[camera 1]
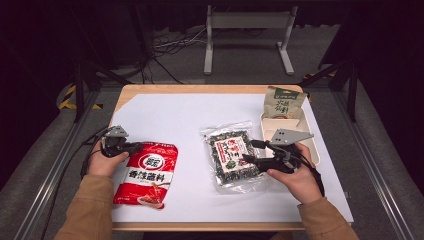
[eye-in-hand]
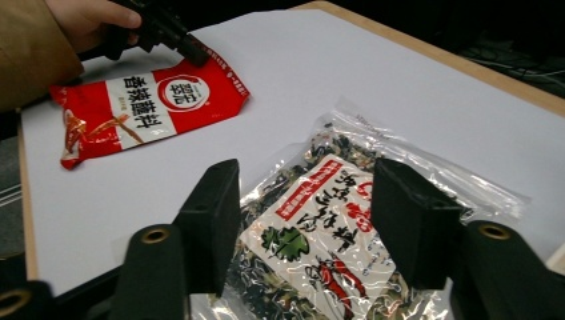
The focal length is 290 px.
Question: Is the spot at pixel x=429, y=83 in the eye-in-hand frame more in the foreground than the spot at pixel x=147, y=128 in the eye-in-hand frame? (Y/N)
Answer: N

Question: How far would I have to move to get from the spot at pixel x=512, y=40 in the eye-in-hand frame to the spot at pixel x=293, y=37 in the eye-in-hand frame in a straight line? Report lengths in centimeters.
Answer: 194.1 cm

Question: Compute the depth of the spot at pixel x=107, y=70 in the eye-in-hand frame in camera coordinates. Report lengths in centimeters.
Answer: 42.5 cm

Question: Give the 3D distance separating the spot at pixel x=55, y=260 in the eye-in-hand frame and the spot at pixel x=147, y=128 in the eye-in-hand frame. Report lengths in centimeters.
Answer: 15.2 cm

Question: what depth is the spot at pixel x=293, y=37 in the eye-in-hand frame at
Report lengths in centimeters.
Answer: 47.8 cm

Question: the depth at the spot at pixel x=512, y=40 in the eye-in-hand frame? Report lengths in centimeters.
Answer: 174.4 cm

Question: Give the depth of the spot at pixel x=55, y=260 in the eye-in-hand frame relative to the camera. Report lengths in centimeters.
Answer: 22.8 cm

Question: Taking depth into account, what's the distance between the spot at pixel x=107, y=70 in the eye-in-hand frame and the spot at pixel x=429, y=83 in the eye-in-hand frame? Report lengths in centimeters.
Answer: 45.4 cm

